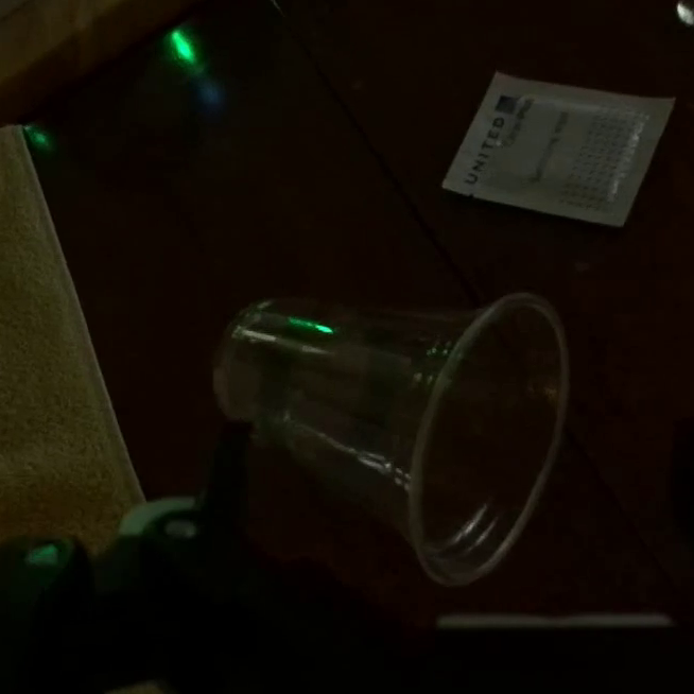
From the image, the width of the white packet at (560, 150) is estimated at 3.1 inches.
